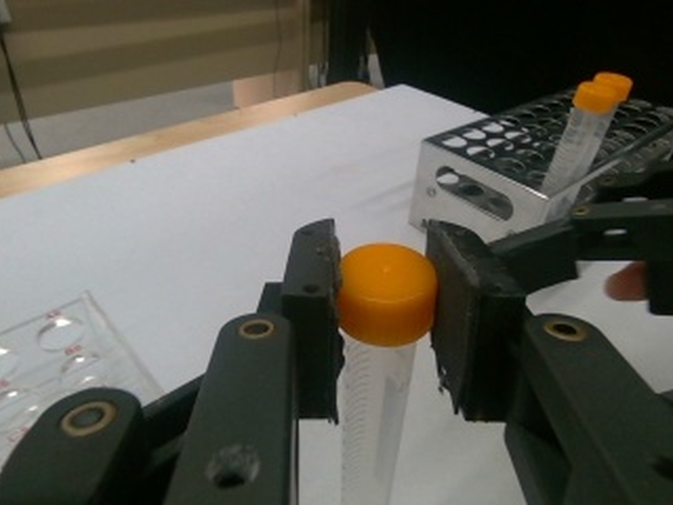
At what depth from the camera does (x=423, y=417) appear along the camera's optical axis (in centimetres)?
23.6

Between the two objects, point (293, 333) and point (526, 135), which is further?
point (526, 135)

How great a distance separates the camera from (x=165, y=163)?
44.1 cm

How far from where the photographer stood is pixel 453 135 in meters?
0.34

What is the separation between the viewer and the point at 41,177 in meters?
0.45

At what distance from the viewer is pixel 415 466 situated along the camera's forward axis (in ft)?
0.71

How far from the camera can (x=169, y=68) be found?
60.01 inches

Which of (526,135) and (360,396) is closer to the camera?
(360,396)

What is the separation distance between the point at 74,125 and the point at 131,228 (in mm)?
1974

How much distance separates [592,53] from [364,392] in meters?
1.15

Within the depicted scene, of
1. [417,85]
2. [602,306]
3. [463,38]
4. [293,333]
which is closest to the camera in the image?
[293,333]

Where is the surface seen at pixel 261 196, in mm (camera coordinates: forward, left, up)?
(399, 65, 49)

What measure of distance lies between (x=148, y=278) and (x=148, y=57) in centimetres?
141.2

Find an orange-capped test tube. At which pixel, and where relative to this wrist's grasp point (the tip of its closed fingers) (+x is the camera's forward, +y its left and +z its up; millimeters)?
(383, 348), offset (-20, 0, -17)

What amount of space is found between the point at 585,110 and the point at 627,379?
258 millimetres

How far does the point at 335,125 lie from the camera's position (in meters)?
0.53

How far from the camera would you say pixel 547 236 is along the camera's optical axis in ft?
0.53

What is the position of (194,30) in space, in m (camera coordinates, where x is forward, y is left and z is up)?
(1.515, 0.474, 0.741)
